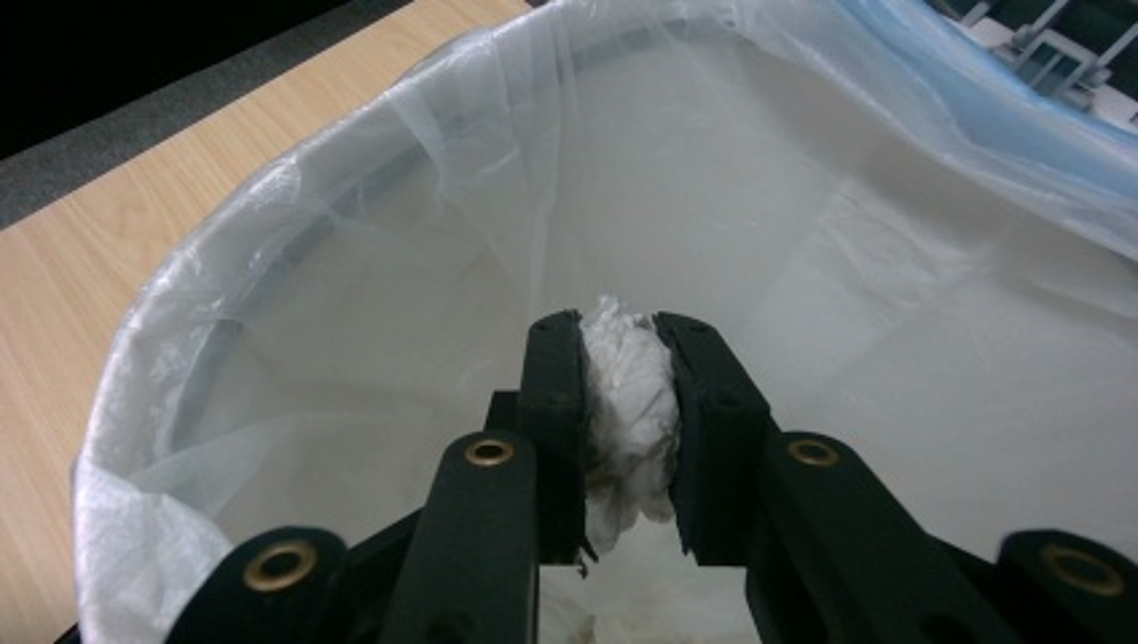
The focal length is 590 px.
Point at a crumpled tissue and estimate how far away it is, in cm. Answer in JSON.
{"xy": [624, 390], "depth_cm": 9.1}
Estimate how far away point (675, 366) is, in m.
0.093
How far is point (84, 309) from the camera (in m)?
0.376
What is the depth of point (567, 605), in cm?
26.7
